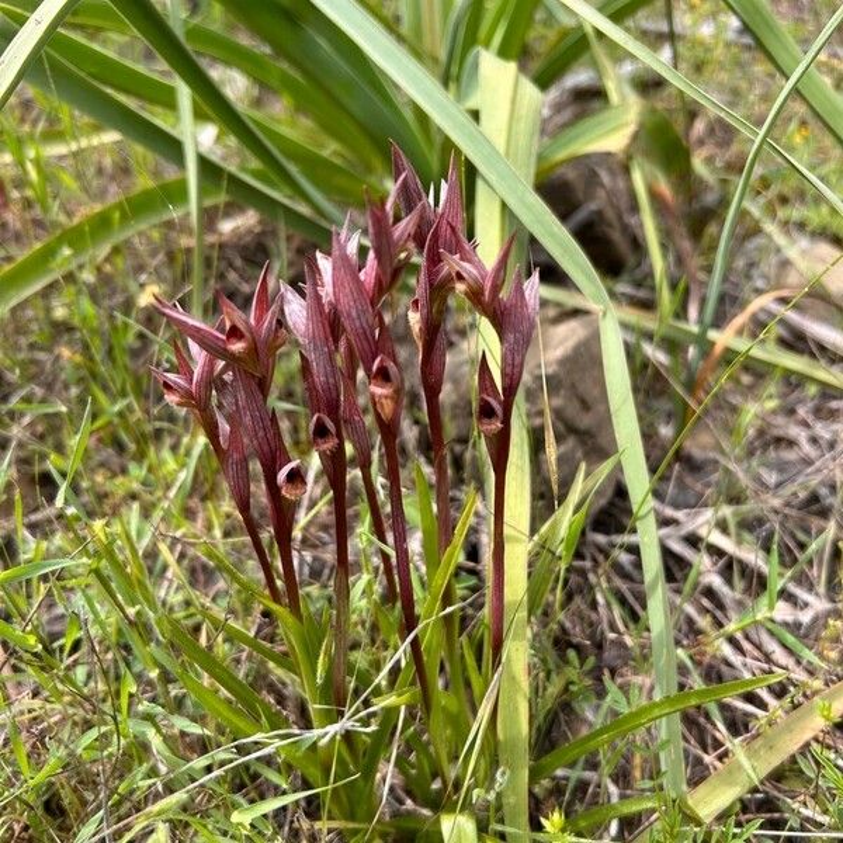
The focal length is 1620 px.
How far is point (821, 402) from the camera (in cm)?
85.7
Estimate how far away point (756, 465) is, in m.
0.813
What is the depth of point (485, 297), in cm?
52.4
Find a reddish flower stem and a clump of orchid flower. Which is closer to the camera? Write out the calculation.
Reddish flower stem: at (444, 528), depth: about 58.6 cm
Clump of orchid flower: at (335, 405), depth: about 53.0 cm
Comparison: 53.0 < 58.6
Answer: clump of orchid flower
